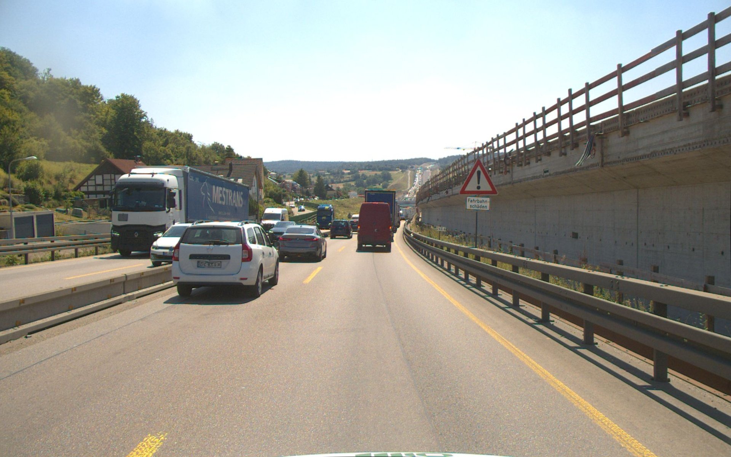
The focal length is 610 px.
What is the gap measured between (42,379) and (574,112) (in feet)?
52.8

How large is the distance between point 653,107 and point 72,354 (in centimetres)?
1248

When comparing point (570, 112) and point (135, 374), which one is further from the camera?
point (570, 112)

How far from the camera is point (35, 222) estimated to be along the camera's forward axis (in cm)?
5377

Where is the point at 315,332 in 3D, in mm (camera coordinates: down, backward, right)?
(1473, -8844, -803)

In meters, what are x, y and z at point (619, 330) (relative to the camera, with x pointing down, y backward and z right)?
(1.09, -6.65, 2.69)

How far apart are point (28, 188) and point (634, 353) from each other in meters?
80.2

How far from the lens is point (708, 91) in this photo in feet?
37.8

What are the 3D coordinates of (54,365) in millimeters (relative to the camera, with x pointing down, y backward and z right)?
(1445, -6612, -3408)

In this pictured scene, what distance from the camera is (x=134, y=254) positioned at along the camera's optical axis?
93.7 ft

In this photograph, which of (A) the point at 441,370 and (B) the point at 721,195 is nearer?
(A) the point at 441,370

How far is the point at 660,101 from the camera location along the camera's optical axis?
44.0ft

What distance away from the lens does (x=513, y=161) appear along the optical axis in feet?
86.7

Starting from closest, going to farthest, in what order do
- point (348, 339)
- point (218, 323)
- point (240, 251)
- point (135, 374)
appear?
point (135, 374) → point (348, 339) → point (218, 323) → point (240, 251)

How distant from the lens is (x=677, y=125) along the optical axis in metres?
12.8

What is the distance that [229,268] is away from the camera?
11.6 meters

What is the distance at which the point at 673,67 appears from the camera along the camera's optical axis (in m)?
12.6

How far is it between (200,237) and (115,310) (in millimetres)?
1922

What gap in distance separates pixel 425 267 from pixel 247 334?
15.1 m

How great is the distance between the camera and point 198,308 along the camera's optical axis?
11136mm

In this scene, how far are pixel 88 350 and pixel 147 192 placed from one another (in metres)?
21.7

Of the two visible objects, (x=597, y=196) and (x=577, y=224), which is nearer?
(x=597, y=196)

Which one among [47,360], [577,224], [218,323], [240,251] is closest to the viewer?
[47,360]
